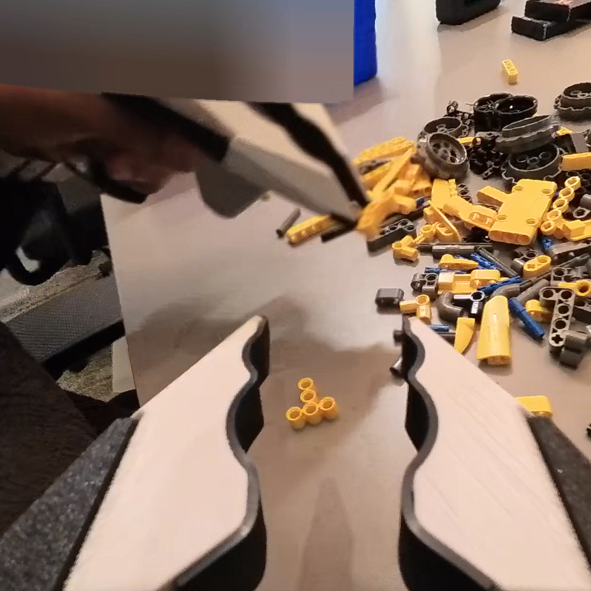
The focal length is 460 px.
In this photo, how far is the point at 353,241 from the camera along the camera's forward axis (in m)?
0.32

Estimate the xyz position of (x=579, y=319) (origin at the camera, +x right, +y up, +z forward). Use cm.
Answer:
(13.7, -1.2, 20.9)

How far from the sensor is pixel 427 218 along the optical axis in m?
0.30

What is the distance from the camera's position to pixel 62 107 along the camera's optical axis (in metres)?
0.23

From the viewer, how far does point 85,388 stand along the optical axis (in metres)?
1.29

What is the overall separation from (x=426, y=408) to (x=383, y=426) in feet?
0.36

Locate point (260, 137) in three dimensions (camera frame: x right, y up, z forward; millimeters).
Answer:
(-12, 62, 205)

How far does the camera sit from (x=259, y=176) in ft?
0.69

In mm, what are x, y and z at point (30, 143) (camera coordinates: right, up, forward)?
(-129, 72, 261)

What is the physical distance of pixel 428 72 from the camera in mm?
519

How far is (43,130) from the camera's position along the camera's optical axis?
25.1cm

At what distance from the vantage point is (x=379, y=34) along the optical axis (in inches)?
26.55

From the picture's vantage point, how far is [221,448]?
0.276 feet
